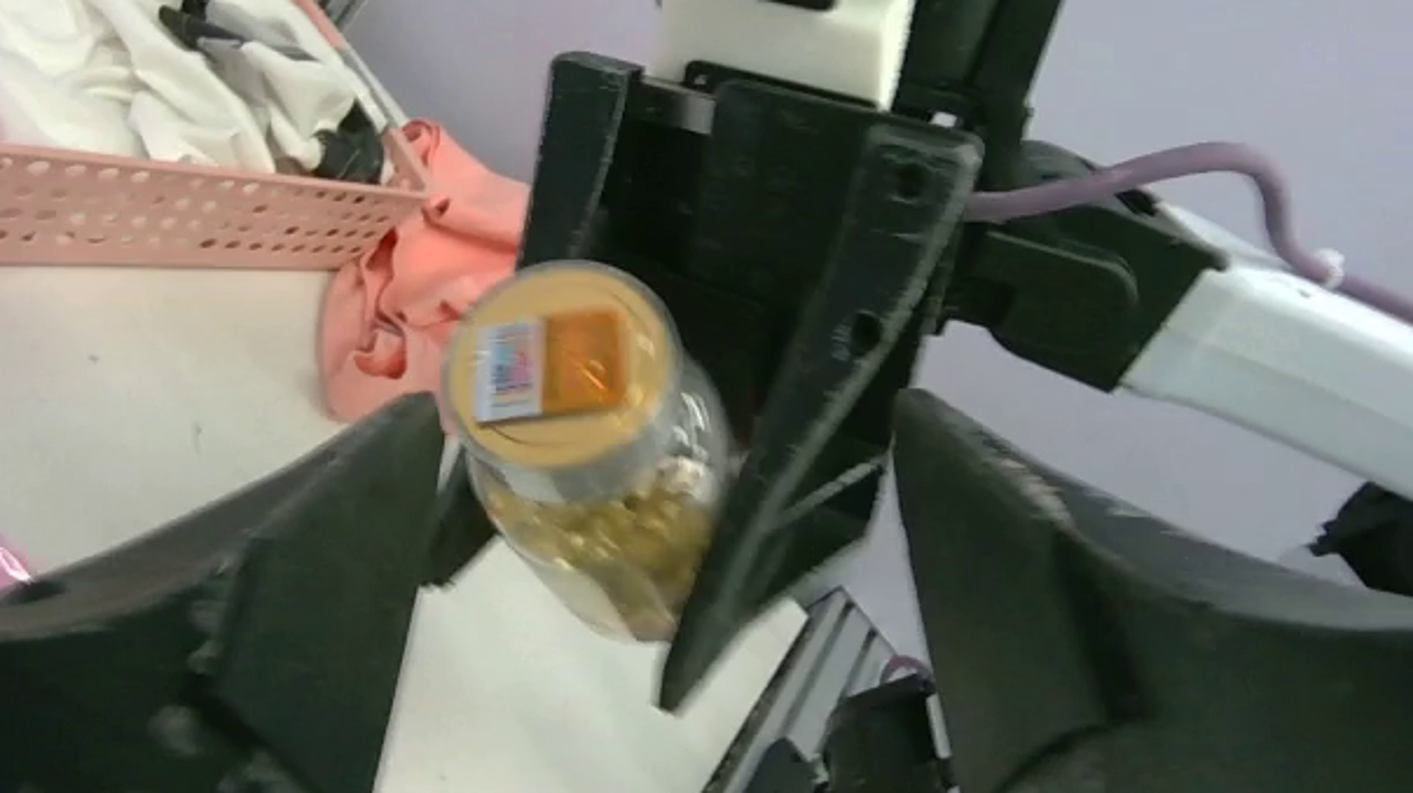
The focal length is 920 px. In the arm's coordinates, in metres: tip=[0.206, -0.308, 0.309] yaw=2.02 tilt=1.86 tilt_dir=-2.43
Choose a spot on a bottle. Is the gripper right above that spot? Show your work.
Bottle: pixel (588, 424)
Spot straight below the gripper: (664, 410)
Gap right in the picture ~ -0.009 m
Gap up in the picture ~ -0.005 m
Picture right, in the arm's axes = (cos(yaw), sin(yaw)) = (cos(2.02), sin(2.02)) = (-0.434, 0.901)
Picture up, in the arm's axes = (-sin(yaw), cos(yaw)) = (-0.901, -0.434)
Move = gap right * picture right + gap up * picture up = -0.009 * (-0.434, 0.901) + (-0.005) * (-0.901, -0.434) = (0.008, -0.006) m
Goal = tip + move = (0.206, -0.308) + (0.008, -0.006) = (0.214, -0.314) m
Distance to move = sqrt(0.008**2 + (-0.006)**2) = 0.010 m
Lined up (within 0.02 m)? 0.010 < 0.02, so yes
